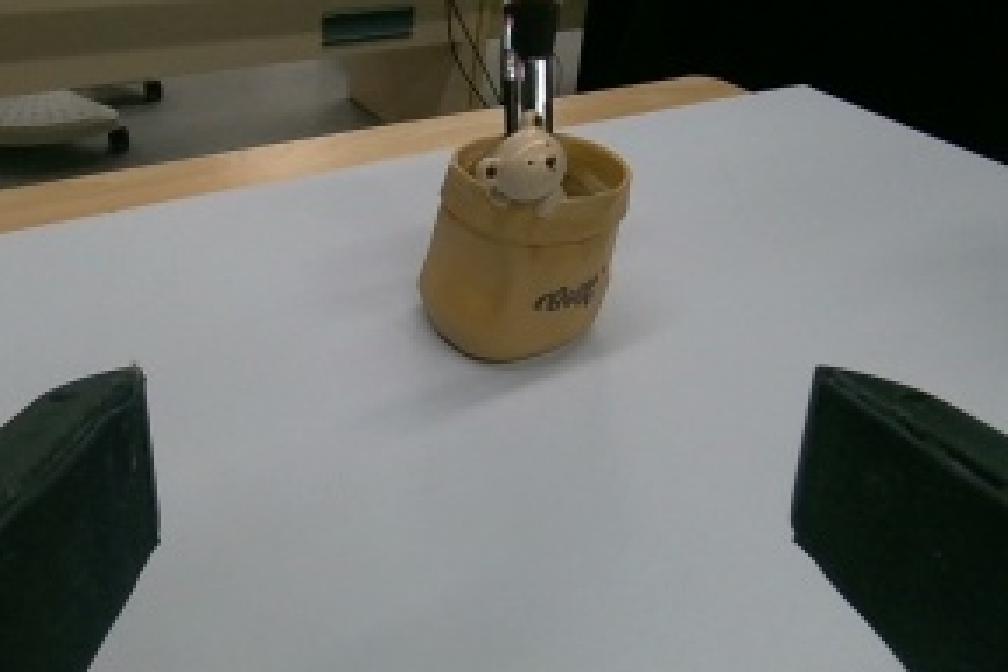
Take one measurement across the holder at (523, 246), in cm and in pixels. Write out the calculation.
Actual size: about 7.3 cm
Edges: (436, 226), (606, 267)
Size in pixels = sqrt((606 - 436)^2 + (267 - 226)^2) = 175 px
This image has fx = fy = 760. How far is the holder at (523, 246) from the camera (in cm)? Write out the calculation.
Depth = focal length * actual size / size in pixels = 760 * 7.3 / 175 = 31.7 cm
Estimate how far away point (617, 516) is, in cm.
27.0
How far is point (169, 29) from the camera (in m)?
1.378
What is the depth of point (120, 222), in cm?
41.2
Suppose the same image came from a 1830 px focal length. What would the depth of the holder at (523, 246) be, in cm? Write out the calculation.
Depth = focal length * actual size / size in pixels = 1830 * 7.3 / 175 = 76.3 cm
